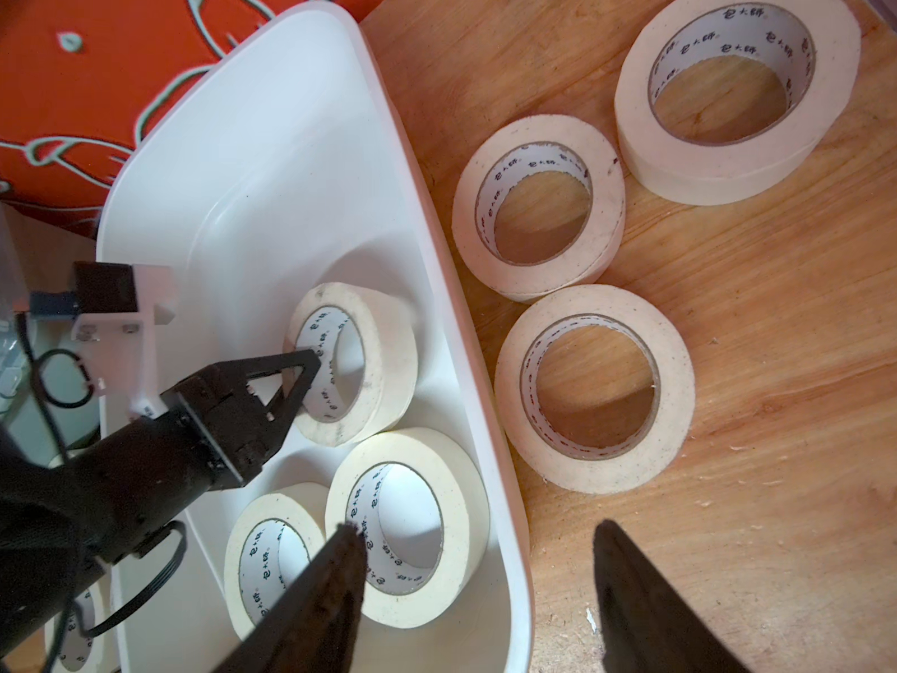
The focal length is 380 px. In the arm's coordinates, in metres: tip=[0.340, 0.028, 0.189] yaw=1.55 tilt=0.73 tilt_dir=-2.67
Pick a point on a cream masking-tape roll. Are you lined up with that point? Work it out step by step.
Cream masking-tape roll: at (803, 36)
Going straight down, the gripper lands at: (572, 462)
Offset right in the image ≈ 0.133 m
Offset up in the image ≈ 0.219 m
Image right, in the arm's axes = (cos(yaw), sin(yaw)) = (cos(1.55), sin(1.55)) = (0.021, 1.000)
Image up, in the arm's axes = (-sin(yaw), cos(yaw)) = (-1.000, 0.021)
Move = offset right × image right + offset up × image up = 0.133 × (0.021, 1.000) + 0.219 × (-1.000, 0.021) = (-0.216, 0.138) m
New position = tip + move = (0.340, 0.028) + (-0.216, 0.138) = (0.124, 0.166) m
Length of the move = √((-0.216)² + 0.138²) = 0.256 m
Lined up (within 0.02 m)? 0.256 ≥ 0.02, so no
